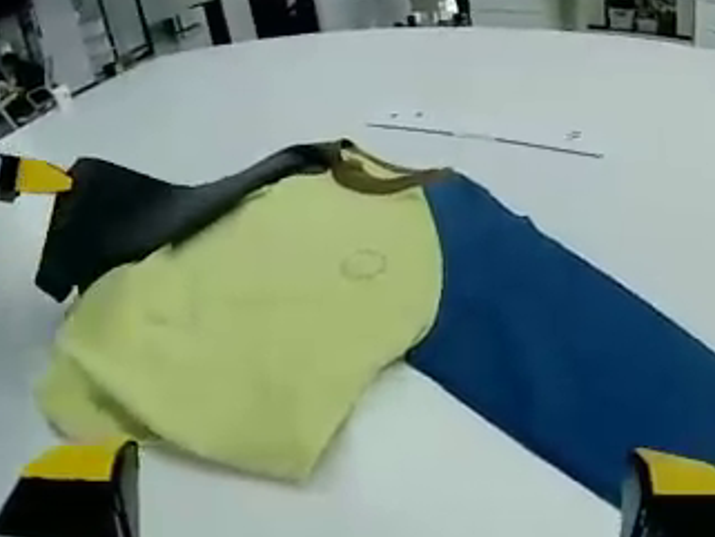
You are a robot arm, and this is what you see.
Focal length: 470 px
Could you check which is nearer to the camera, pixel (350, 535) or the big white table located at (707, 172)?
Pixel (350, 535).

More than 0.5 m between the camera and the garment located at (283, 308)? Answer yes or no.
No.

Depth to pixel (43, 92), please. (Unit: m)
4.046 m.

